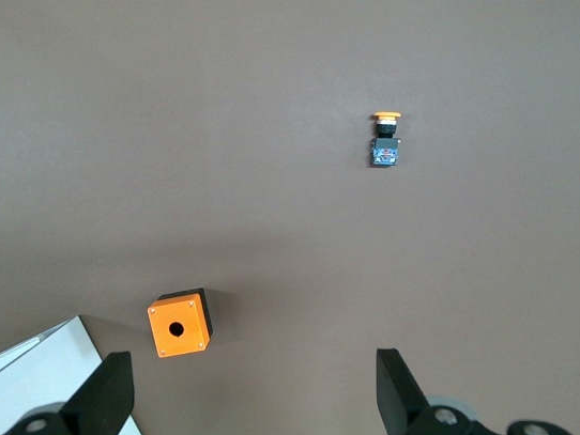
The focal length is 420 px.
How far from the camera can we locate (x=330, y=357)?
2.204 feet

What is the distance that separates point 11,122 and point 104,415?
2.171 ft

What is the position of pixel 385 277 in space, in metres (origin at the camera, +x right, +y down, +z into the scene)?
(0.149, 0.093, 0.653)

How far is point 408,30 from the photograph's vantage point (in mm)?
603

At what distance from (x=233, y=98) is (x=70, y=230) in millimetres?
333

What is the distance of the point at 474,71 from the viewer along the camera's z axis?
609 mm

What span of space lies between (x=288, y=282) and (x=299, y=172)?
0.174 metres

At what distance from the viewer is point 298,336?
0.668 meters

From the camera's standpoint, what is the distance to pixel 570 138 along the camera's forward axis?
621mm

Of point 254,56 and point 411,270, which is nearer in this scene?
point 254,56

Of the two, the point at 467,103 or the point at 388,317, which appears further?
the point at 388,317

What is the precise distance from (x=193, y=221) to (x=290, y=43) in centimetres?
30.9

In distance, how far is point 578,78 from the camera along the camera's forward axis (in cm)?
60.9

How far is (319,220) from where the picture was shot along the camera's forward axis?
64.2cm

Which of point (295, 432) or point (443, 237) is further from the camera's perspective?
point (295, 432)

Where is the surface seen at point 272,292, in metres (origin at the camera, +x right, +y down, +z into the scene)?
(-0.028, 0.118, 0.658)

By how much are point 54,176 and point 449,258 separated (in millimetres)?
632

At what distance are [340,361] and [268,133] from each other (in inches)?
15.02

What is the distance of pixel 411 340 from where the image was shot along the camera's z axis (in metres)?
0.666

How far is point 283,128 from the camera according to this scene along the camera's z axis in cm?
62.5

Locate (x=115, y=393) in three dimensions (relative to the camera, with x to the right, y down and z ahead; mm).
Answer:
(-57, 58, 134)
